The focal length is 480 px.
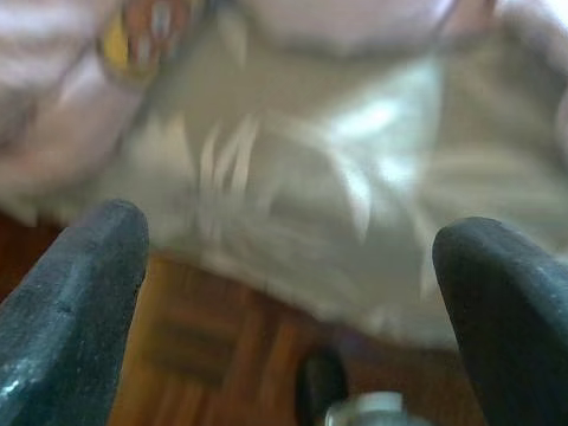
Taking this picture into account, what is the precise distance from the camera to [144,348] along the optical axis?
67.6 centimetres

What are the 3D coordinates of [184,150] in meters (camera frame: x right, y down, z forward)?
(-0.068, -0.042, 0.321)

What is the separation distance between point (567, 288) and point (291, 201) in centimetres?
26.5

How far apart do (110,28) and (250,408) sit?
55.7cm

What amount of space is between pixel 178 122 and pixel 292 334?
0.45 meters

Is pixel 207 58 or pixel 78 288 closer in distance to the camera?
pixel 78 288

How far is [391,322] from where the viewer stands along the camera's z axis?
40.9cm

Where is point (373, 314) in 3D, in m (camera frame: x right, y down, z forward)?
(0.075, 0.086, 0.409)

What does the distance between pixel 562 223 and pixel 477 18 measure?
0.454 feet

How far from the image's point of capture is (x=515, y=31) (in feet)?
0.82

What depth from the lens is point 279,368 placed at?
67.7 cm

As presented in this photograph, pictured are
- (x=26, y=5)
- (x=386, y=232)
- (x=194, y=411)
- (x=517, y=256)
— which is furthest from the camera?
(x=194, y=411)

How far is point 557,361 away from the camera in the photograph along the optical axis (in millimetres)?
65

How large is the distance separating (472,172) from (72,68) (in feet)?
0.82

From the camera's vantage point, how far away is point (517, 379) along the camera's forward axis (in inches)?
2.92

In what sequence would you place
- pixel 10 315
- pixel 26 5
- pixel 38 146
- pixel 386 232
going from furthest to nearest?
pixel 386 232, pixel 38 146, pixel 26 5, pixel 10 315

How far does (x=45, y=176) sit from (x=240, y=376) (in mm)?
454

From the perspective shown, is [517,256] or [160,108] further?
[160,108]

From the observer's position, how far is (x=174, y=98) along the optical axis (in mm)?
312

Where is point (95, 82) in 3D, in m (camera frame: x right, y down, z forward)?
(-0.110, -0.076, 0.270)

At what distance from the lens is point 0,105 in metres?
0.26

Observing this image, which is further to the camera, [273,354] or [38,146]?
[273,354]

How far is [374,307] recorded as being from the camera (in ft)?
1.32
